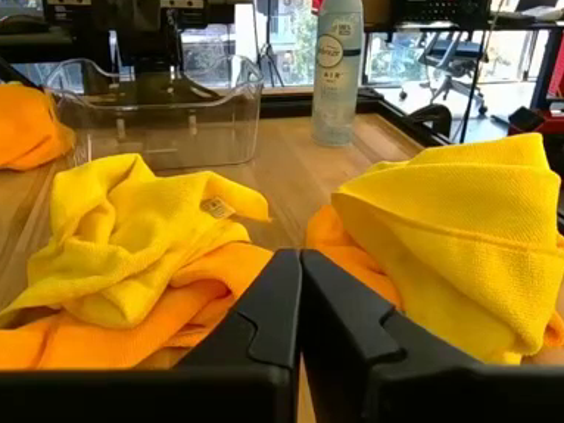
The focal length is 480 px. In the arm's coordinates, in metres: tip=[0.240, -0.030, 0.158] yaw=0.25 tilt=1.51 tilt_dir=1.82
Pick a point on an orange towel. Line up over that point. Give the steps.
Orange towel: pixel (58, 342)
Spot straight below the gripper: below the image
Offset right in the image: about -0.135 m
Offset up in the image: about 0.145 m
Image right, in the arm's axes = (cos(yaw), sin(yaw)) = (cos(0.25), sin(0.25)) = (0.969, 0.247)
Image up, in the arm's axes = (-sin(yaw), cos(yaw)) = (-0.247, 0.969)
Move = offset right * image right + offset up * image up = -0.135 * (0.969, 0.247) + 0.145 * (-0.247, 0.969) = (-0.167, 0.107) m
Target = tip + move = (0.240, -0.030) + (-0.167, 0.107) = (0.073, 0.077) m
Length of the move = sqrt((-0.167)^2 + 0.107^2) = 0.198 m
Lined up before the move (within 0.02 m)? 0.198 >= 0.02, so no
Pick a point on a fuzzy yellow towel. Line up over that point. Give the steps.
Fuzzy yellow towel: pixel (139, 223)
Spot straight below the gripper: below the image
Offset right in the image: about -0.098 m
Offset up in the image: about 0.224 m
Image right, in the arm's axes = (cos(yaw), sin(yaw)) = (cos(0.25), sin(0.25)) = (0.969, 0.247)
Image up, in the arm's axes = (-sin(yaw), cos(yaw)) = (-0.247, 0.969)
Move = offset right * image right + offset up * image up = -0.098 * (0.969, 0.247) + 0.224 * (-0.247, 0.969) = (-0.150, 0.193) m
Target = tip + move = (0.240, -0.030) + (-0.150, 0.193) = (0.090, 0.163) m
Length of the move = sqrt((-0.150)^2 + 0.193^2) = 0.244 m
Lined up before the move (within 0.02 m)? 0.244 >= 0.02, so no
